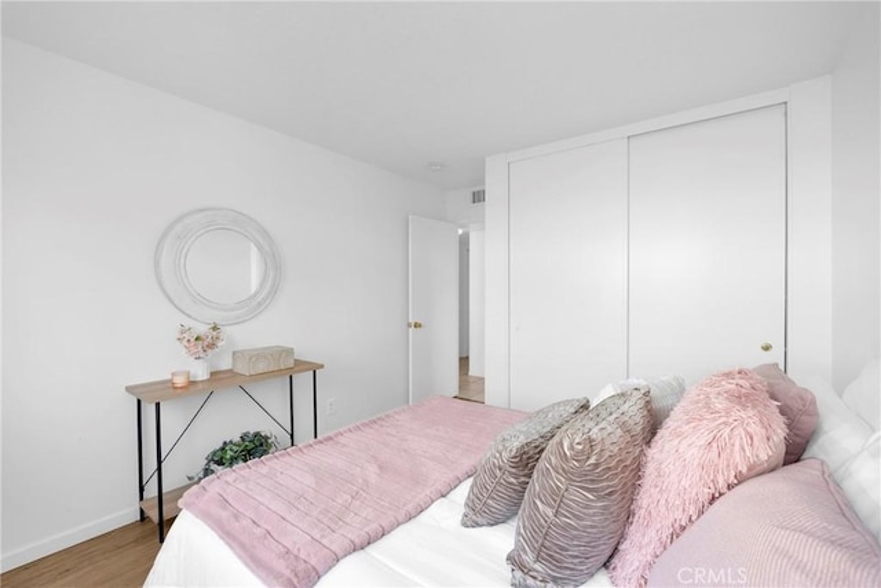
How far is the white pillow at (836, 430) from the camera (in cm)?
98.1
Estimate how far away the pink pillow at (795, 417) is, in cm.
102.1
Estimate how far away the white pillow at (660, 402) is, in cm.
138.8
